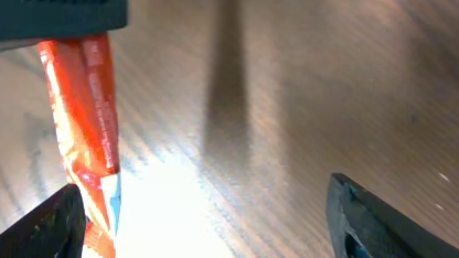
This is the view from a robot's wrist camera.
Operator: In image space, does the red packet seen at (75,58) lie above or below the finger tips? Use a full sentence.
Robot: In the photo, the red packet seen at (75,58) is above the finger tips.
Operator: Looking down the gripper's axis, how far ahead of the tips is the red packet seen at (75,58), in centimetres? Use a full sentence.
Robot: The fingertips would draw level with the red packet seen at (75,58) after a forward move of 4.4 cm.
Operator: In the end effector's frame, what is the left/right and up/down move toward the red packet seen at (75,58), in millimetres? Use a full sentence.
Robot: To center the red packet seen at (75,58) on the tool axis, the gripper moves 42 mm to the left and 26 mm up.
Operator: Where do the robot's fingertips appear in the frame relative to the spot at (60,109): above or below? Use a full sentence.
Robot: In the frame, the robot's fingertips are below the spot at (60,109).
